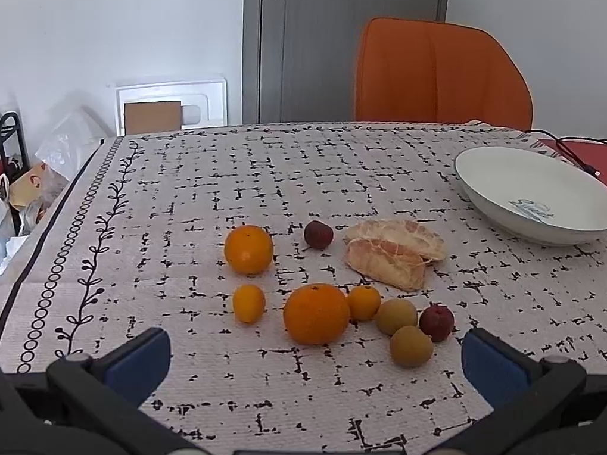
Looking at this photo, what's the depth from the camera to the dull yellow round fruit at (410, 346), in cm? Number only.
26.3

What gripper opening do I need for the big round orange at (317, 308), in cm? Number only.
4.3

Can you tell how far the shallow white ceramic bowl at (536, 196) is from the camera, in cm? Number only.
48.6

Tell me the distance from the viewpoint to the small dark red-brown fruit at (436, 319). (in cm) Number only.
28.5

